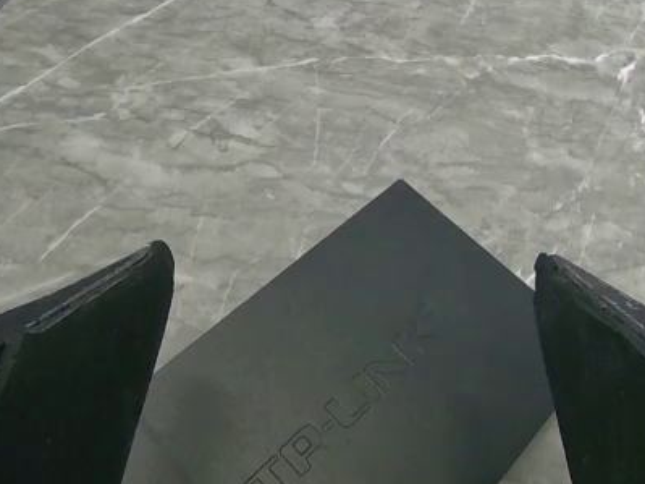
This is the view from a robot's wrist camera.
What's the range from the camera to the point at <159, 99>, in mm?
299
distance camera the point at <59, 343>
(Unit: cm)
10.3
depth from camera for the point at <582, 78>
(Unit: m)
0.328
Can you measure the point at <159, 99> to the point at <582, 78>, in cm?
22.1
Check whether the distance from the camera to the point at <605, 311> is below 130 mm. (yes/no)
Yes.
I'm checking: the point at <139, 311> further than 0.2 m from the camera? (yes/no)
No.
